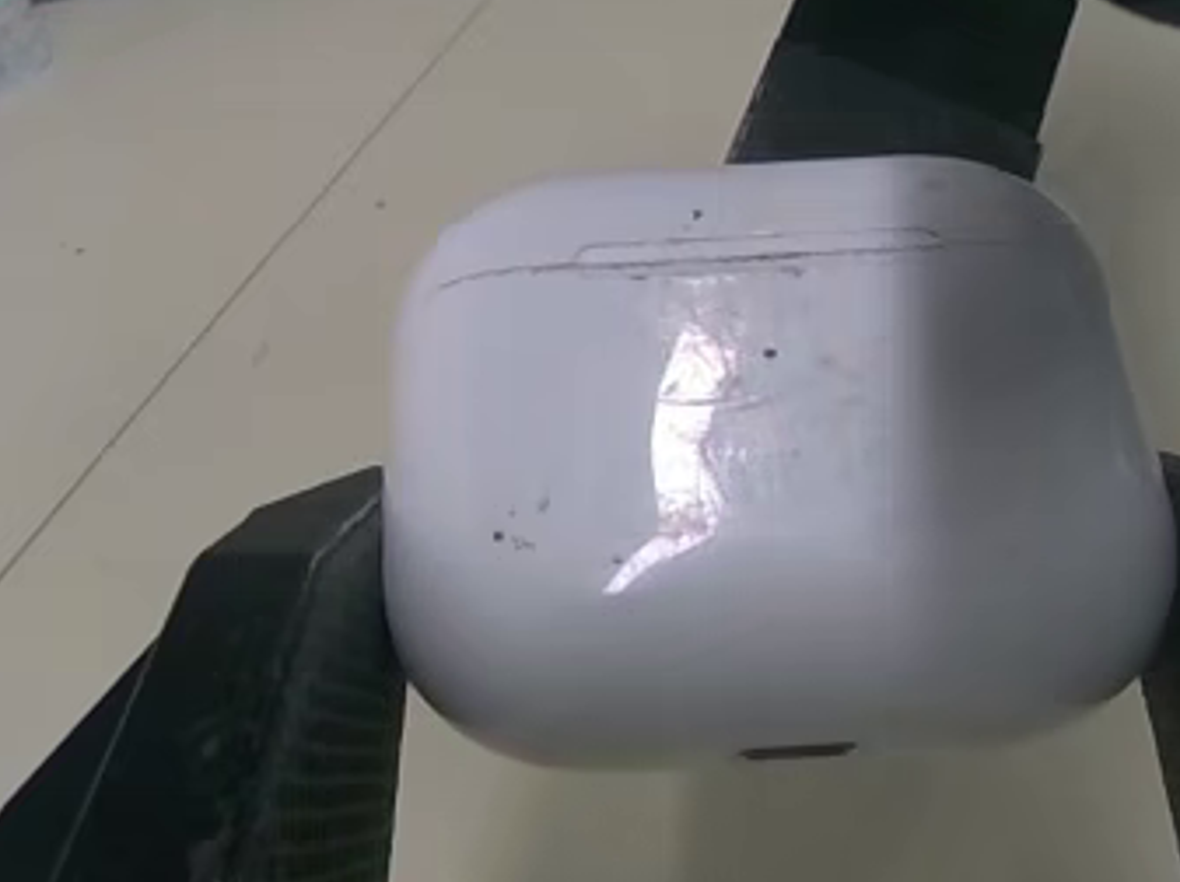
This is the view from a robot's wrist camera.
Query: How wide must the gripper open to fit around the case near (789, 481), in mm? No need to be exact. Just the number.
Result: 49
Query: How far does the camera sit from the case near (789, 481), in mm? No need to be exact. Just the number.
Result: 81
